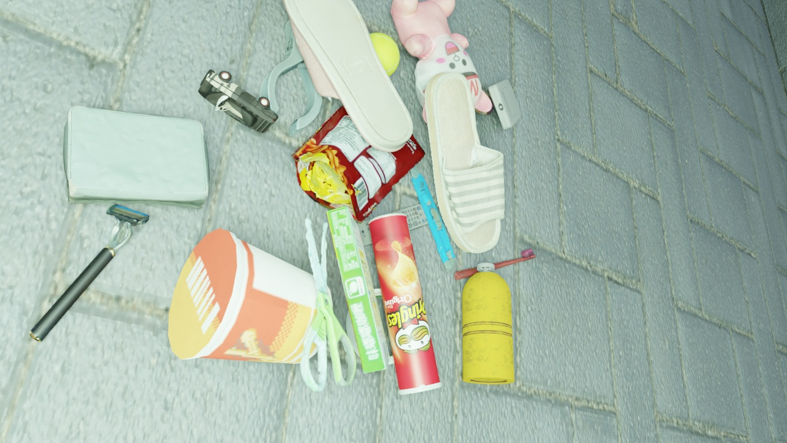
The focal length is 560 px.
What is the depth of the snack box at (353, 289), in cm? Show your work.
Opposite edges: (340, 207), (376, 371)
Actual size across the view ≈ 18.5 cm
Apparent size = √((376 − 340)² + (371 − 207)²) = 168 px
Depth = focal length × actual size ÷ apparent size = 560 × 18.5 ÷ 168 = 61.7 cm
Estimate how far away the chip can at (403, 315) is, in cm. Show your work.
Opposite edges: (386, 214), (420, 391)
Actual size across the view ≈ 22.2 cm
Apparent size = √((420 − 386)² + (391 − 214)²) = 180 px
Depth = focal length × actual size ÷ apparent size = 560 × 22.2 ÷ 180 = 69.1 cm
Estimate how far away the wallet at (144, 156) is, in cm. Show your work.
Opposite edges: (64, 153), (207, 160)
Actual size across the view ≈ 14.4 cm
Apparent size = √((207 − 64)² + (160 − 153)²) = 143 px
Depth = focal length × actual size ÷ apparent size = 560 × 14.4 ÷ 143 = 56.4 cm
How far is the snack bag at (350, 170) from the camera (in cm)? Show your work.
Opposite edges: (292, 156), (424, 151)
Actual size across the view ≈ 17.5 cm
Apparent size = √((424 − 292)² + (156 − 151)²) = 132 px
Depth = focal length × actual size ÷ apparent size = 560 × 17.5 ÷ 132 = 74.2 cm
